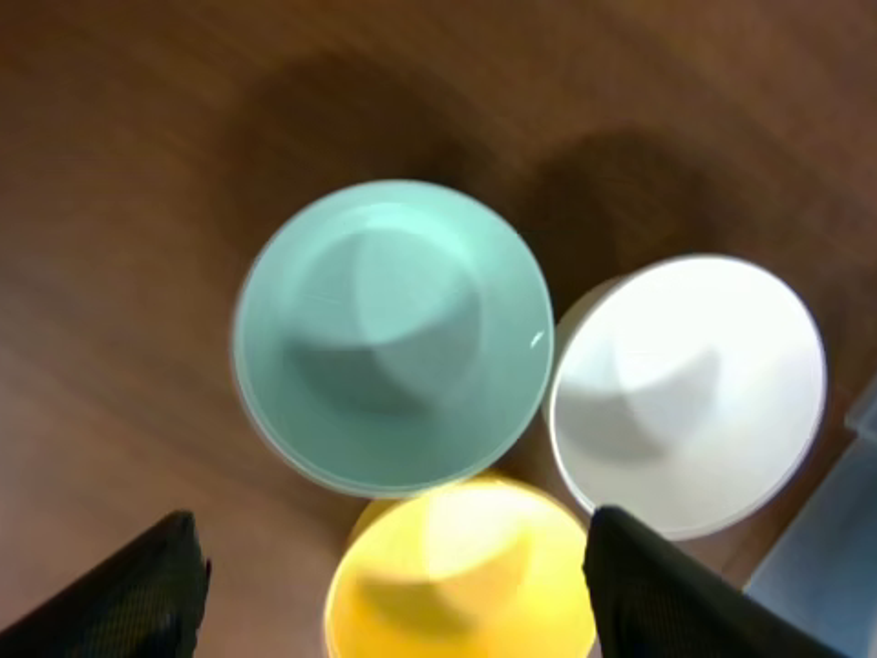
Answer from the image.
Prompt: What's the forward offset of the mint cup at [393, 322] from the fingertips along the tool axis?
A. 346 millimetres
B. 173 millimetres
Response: B

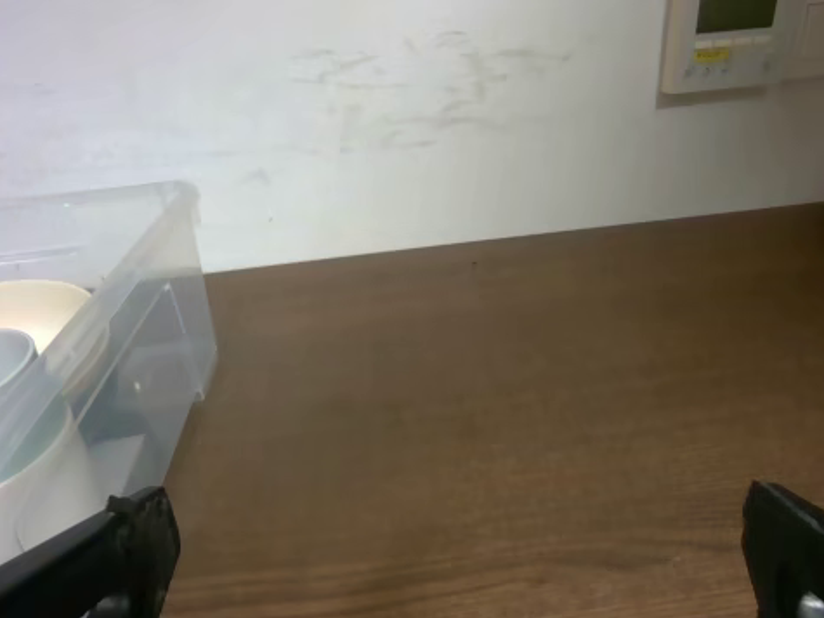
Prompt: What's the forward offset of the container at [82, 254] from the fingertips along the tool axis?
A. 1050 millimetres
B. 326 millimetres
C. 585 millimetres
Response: B

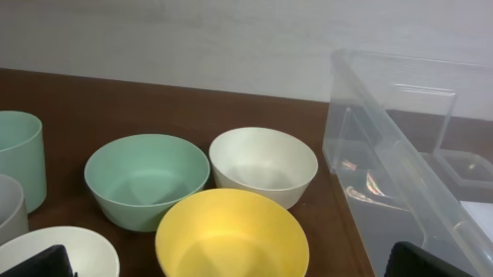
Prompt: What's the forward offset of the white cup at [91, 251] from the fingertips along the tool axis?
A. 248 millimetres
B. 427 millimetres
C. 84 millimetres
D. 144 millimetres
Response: C

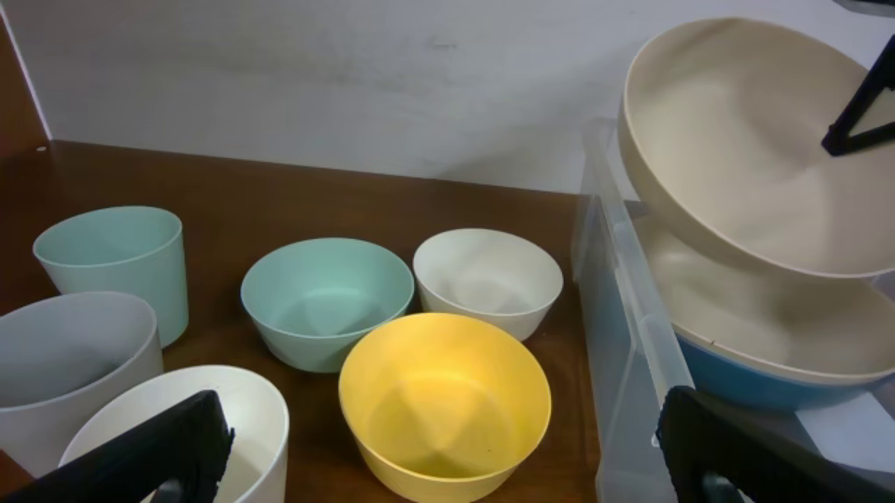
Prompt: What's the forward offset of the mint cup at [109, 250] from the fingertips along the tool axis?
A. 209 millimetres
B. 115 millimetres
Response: A

